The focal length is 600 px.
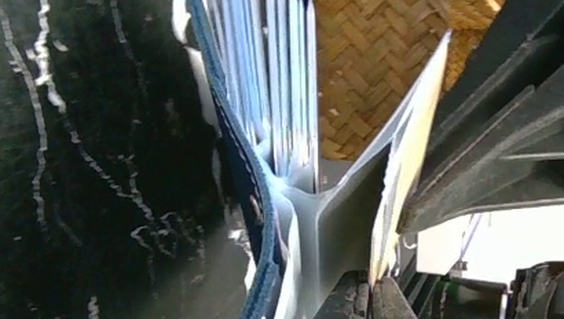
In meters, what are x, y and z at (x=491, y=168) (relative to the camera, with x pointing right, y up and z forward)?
(0.068, -0.003, 0.185)

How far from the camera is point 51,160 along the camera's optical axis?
0.497ft

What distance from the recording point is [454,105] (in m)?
0.180

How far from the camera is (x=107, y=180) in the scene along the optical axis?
168 millimetres

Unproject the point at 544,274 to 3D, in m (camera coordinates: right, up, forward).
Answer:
(0.218, -0.095, 0.463)

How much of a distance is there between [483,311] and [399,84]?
0.980 ft

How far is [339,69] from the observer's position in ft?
0.848

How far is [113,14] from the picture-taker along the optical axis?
0.550 ft

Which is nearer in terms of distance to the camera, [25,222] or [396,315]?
[396,315]

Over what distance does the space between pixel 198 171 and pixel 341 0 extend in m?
0.101

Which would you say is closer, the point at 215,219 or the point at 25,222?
the point at 25,222

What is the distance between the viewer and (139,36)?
177mm

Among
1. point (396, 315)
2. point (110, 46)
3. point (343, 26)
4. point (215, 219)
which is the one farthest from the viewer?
point (343, 26)

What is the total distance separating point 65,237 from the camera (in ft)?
0.511

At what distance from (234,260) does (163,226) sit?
0.044m

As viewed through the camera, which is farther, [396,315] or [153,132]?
[153,132]

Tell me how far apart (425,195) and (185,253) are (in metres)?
0.080

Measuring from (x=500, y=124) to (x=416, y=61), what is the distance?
0.077 metres

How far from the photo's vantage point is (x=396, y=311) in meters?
0.109

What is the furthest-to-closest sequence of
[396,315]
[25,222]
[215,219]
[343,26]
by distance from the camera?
1. [343,26]
2. [215,219]
3. [25,222]
4. [396,315]

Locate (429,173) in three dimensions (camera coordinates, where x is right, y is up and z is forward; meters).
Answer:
(0.045, -0.004, 0.178)

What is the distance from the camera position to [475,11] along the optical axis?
38.0 centimetres

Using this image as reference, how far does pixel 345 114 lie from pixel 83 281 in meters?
0.137
